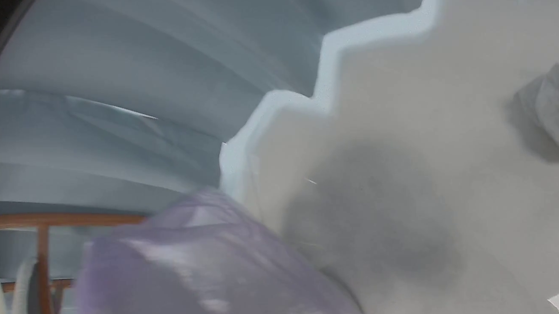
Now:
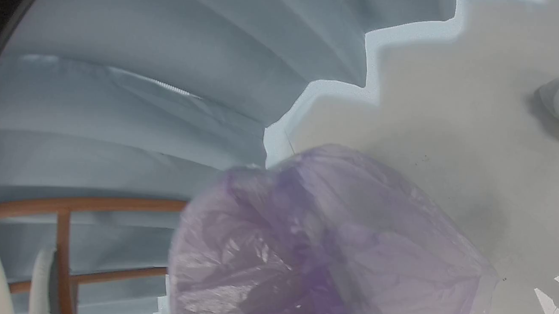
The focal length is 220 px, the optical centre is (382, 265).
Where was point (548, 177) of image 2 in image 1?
[525, 207]
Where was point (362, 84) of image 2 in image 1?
[310, 95]
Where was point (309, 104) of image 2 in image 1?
[268, 118]
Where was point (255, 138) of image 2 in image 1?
[210, 156]
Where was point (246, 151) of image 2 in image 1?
[198, 172]
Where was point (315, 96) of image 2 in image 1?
[275, 107]
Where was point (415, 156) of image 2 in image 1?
[363, 179]
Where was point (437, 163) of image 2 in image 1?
[387, 187]
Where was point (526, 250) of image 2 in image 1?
[488, 302]
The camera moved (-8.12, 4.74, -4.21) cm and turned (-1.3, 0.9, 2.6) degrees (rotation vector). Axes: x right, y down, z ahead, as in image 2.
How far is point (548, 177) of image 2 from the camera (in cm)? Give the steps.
In image 1: (525, 207)
Lens distortion: too large to triangulate
Depth by eye: about 23.8 cm
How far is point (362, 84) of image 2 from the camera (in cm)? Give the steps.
In image 1: (310, 95)
Lens distortion: too large to triangulate
Depth by eye: about 29.8 cm
